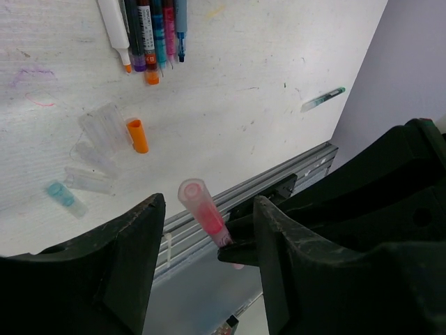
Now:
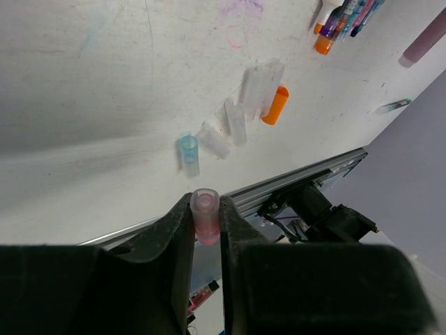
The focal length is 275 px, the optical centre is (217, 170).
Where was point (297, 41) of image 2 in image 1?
[119, 82]
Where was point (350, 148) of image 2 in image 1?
[307, 147]
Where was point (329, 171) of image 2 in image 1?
[294, 176]
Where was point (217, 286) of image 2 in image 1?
[237, 321]
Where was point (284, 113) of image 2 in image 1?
[166, 139]
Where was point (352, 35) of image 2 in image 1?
[181, 60]
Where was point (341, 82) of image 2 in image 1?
[217, 97]
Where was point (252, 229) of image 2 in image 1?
on the gripper
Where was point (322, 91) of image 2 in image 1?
[198, 110]
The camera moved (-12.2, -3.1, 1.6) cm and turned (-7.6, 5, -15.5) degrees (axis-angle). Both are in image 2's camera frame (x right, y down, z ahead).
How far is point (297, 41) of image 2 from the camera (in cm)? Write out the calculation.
Match in image 1: (119, 82)
Lens distortion: small
Without the rotation = (119, 82) rotated by (7.6, -5, 15.5) degrees = (120, 7)
Shift in x = 120 - 297 = -177 px
Pixels from centre = 120 - 217 = -97 px
Depth = (focal length * move right - pixels from centre * move ahead) / shift = (275 * (-12.2) - (-97) * 1.6) / (-177) = (-3355 - (-155.2)) / (-177) = -3199.8 / (-177) = 18.1 cm
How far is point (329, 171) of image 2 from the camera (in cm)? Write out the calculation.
Match in image 1: (294, 176)
Lens distortion: small
Without the rotation = (294, 176) rotated by (7.6, -5, 15.5) degrees = (270, 157)
Shift in x = 270 - 329 = -59 px
Pixels from centre = 270 - 217 = 53 px
Depth = (focal length * move right - pixels from centre * move ahead) / shift = (275 * (-12.2) - 53 * 1.6) / (-59) = (-3355 - 84.8) / (-59) = -3439.8 / (-59) = 58.3 cm
